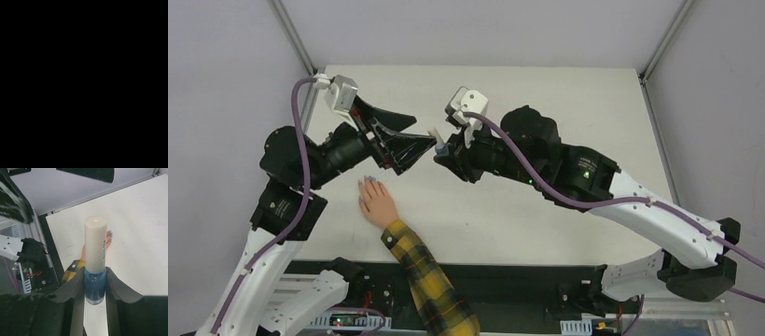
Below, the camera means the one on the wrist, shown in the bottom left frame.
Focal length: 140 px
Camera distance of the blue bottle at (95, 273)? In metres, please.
Around 0.112 metres

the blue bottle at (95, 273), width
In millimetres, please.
Around 16 millimetres

